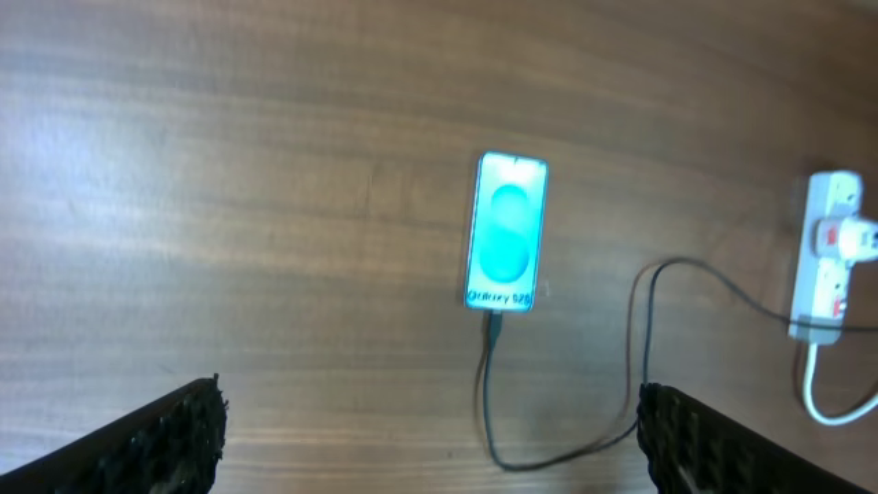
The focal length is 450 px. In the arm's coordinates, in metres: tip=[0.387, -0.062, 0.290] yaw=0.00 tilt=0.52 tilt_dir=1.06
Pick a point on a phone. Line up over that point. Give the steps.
Phone: pixel (511, 176)
Going straight down, the gripper lands at: (343, 283)
Offset right in the image ≈ 0.153 m
Offset up in the image ≈ 0.101 m
Image right, in the arm's axes = (cos(yaw), sin(yaw)) = (cos(0.00), sin(0.00)) = (1.000, 0.000)
Image up, in the arm's axes = (-sin(yaw), cos(yaw)) = (0.000, 1.000)
Move = offset right * image right + offset up * image up = 0.153 * (1.000, 0.000) + 0.101 * (0.000, 1.000) = (0.153, 0.101) m
New position = tip + move = (0.387, -0.062) + (0.153, 0.101) = (0.540, 0.039) m
Length of the move = sqrt(0.153^2 + 0.101^2) = 0.183 m
Lined up to begin with (within 0.02 m)? 0.183 >= 0.02, so no
